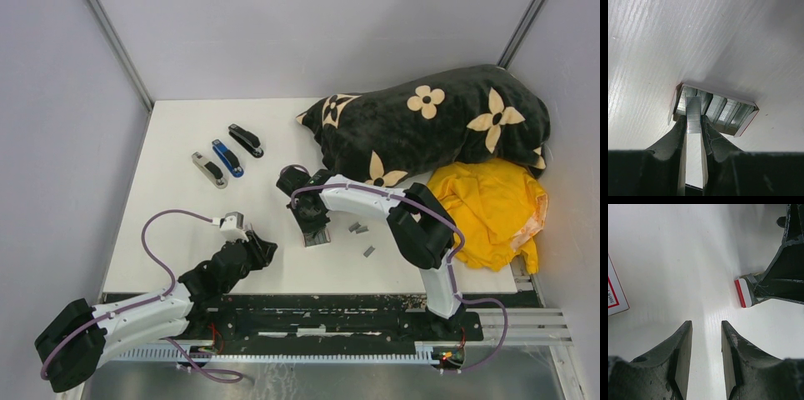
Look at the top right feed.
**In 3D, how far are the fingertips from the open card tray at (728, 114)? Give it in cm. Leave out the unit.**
3.6

